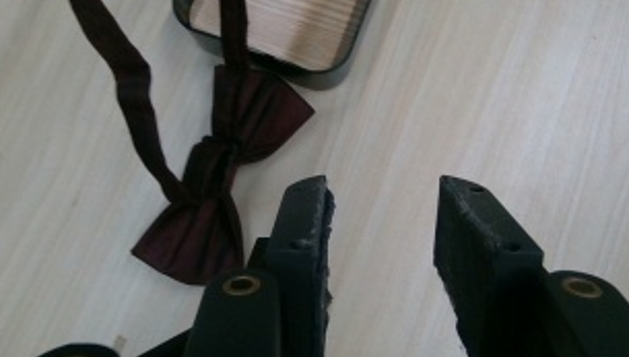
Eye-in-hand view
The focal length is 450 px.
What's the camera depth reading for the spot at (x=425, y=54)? ~25.8 centimeters.
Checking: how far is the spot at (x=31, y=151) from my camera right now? ~26.4 centimeters.
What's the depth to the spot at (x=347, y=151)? ~25.3 centimeters.
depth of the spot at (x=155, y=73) ~26.6 centimeters.
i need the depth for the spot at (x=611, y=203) ~24.1 centimeters.
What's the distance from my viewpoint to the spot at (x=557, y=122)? ~24.8 centimeters.
